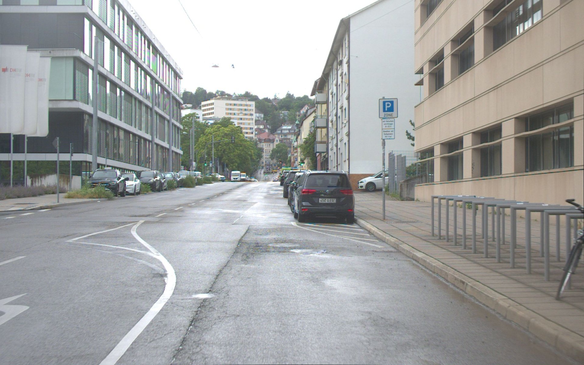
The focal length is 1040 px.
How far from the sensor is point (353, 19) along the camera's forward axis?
77.1 m

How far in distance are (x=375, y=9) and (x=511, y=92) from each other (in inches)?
1724

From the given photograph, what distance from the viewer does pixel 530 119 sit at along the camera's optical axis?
32.2 meters

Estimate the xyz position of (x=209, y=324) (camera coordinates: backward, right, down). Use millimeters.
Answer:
(-10374, -800, 1443)

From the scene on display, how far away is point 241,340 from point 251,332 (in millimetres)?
522

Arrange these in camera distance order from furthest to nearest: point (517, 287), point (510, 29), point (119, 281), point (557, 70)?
1. point (510, 29)
2. point (557, 70)
3. point (119, 281)
4. point (517, 287)

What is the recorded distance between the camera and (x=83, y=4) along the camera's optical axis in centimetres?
7703

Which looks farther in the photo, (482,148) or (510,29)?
(482,148)

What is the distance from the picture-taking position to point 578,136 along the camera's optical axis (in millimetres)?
28080

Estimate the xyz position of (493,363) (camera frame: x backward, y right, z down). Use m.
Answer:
(-8.42, 1.64, 1.49)

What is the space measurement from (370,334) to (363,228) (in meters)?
19.0

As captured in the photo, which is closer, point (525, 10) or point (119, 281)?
point (119, 281)

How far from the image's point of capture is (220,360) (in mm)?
8468

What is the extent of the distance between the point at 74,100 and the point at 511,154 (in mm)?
46020

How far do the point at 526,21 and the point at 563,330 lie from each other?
25866 mm

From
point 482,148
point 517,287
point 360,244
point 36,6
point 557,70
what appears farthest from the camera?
point 36,6

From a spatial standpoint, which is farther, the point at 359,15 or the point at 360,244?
the point at 359,15

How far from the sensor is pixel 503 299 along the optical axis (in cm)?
1184

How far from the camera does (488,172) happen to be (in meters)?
39.4

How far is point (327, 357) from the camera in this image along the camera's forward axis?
8697 mm

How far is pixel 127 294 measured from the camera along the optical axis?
42.2 feet

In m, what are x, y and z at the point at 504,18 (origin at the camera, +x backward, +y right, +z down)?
(-35.34, 7.26, -5.41)

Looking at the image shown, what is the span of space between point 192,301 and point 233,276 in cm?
287
